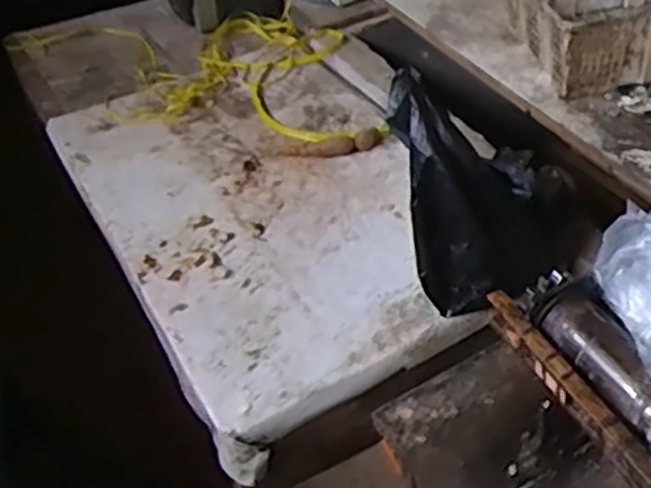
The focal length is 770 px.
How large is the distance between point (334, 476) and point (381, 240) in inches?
22.86

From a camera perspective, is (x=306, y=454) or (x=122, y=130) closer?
(x=306, y=454)

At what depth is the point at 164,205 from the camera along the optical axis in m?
1.31

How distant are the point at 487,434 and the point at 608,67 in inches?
29.42

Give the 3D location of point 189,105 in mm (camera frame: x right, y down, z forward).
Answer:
(-267, -274, 1535)

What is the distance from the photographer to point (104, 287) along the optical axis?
130.8cm

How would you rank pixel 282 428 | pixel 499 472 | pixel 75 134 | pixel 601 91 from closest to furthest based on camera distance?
pixel 499 472, pixel 282 428, pixel 601 91, pixel 75 134

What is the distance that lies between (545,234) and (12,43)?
1377 millimetres

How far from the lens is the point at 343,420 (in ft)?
3.41

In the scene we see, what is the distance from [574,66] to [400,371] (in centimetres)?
63.5

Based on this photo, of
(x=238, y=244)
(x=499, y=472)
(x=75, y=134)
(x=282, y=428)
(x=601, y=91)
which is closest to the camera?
(x=499, y=472)

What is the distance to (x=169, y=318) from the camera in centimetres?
112.6

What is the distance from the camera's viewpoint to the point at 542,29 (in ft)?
4.47

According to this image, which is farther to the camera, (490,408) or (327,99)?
(327,99)

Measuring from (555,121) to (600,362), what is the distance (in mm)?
738

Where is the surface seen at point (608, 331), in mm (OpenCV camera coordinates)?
(250, 78, 669)

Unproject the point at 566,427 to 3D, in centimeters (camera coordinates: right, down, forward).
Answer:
(26.9, 20.5, 85.7)

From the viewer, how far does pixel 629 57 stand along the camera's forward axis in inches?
51.09

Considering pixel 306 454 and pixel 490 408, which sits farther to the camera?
pixel 306 454

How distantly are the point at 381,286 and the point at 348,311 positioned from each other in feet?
0.20

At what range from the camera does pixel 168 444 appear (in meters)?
1.34

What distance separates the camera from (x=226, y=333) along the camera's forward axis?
108.6 cm

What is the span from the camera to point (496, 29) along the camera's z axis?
154.6 cm
